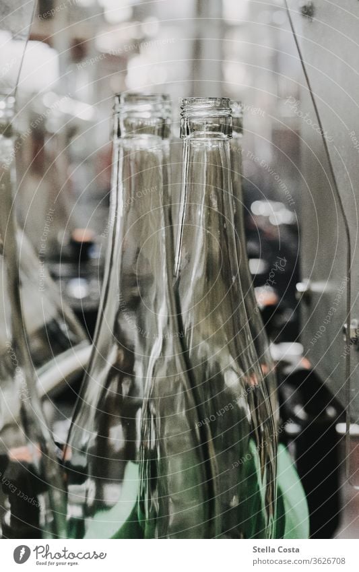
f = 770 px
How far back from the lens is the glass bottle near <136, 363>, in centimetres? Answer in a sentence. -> Its depth is about 41.9 cm.
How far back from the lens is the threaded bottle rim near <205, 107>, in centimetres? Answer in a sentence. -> Its depth is about 40.2 cm.
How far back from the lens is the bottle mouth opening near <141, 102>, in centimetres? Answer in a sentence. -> Its depth is about 40.0 cm.
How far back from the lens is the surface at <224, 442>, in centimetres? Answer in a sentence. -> Its depth is about 42.2 cm.
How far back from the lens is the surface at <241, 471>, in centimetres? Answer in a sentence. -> Its depth is about 42.0 cm.
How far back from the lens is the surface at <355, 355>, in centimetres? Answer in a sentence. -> Its depth is about 43.5 cm.
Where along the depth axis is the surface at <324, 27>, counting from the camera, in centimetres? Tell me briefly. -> 42.2 cm from the camera.
